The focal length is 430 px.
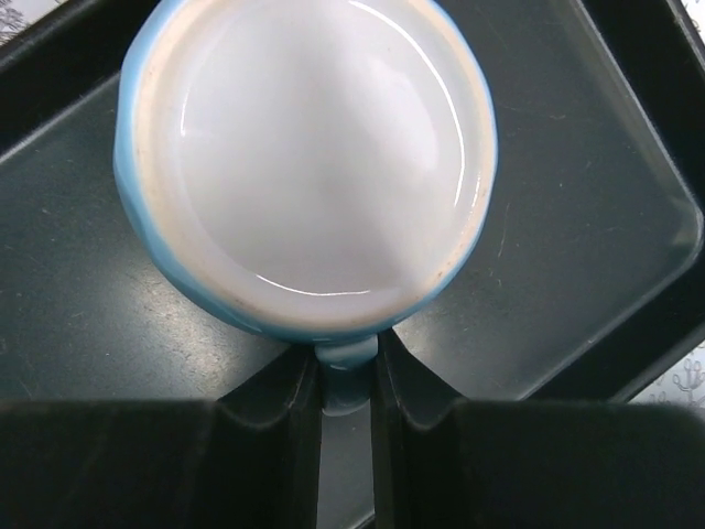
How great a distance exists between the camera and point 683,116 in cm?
18.3

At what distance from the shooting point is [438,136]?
0.10 meters

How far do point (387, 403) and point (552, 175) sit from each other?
153mm

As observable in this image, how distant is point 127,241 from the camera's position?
0.554 ft

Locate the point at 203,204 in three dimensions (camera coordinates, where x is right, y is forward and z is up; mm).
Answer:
(-30, 87, 13)

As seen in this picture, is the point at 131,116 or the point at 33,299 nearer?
the point at 131,116

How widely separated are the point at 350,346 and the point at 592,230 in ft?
0.48

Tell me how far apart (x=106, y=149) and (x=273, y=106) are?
0.11m

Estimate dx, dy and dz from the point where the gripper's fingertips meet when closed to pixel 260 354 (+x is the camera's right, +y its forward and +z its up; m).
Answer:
(-0.037, 0.031, -0.016)

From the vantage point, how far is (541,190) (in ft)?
0.62

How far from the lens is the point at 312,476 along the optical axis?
0.08 m

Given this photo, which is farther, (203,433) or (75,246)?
(75,246)

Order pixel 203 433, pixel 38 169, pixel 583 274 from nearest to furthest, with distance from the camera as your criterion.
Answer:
pixel 203 433
pixel 38 169
pixel 583 274

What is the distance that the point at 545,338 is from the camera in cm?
19.7

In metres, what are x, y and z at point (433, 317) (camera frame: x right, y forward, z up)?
(0.035, 0.189, -0.021)

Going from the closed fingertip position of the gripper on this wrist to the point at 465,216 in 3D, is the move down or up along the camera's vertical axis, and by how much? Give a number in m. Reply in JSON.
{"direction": "up", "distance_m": 0.031}

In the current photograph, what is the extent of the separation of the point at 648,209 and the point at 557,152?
0.05 m

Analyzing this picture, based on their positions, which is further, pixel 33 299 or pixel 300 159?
pixel 33 299

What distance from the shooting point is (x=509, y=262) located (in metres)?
0.19

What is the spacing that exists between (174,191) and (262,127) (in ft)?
0.07

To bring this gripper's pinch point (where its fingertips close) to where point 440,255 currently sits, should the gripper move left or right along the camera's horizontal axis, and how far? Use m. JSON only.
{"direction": "right", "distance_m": 0.021}

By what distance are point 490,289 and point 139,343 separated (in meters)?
0.15

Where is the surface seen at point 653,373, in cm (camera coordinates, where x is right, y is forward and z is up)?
(12.5, 17.8, -4.3)

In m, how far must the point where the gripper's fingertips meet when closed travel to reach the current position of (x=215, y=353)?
0.06

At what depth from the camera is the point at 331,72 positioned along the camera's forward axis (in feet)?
0.30

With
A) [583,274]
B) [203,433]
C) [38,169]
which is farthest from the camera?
[583,274]

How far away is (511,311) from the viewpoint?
19.3 centimetres
